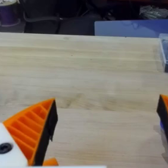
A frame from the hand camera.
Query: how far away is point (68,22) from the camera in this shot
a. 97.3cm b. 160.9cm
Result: b
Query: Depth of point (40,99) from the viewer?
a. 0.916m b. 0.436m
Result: b
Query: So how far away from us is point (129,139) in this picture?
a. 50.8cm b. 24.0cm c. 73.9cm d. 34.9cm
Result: d
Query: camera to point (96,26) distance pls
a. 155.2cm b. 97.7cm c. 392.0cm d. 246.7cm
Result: a
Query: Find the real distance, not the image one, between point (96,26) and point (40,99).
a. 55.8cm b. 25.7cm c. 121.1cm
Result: c
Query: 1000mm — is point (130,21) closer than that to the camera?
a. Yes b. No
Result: b
